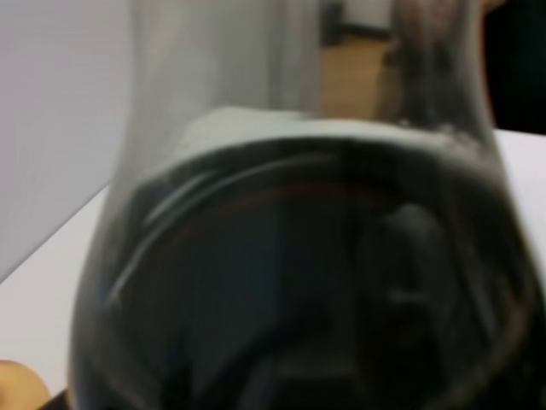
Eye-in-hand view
Q: What's the camera's distance to the point at column 544, row 145?
A: Roughly 473 mm.
Q: What's the camera's distance to the point at column 541, row 195?
A: Roughly 404 mm.
Q: What's the camera's distance to the point at column 534, row 153?
A: Roughly 460 mm.
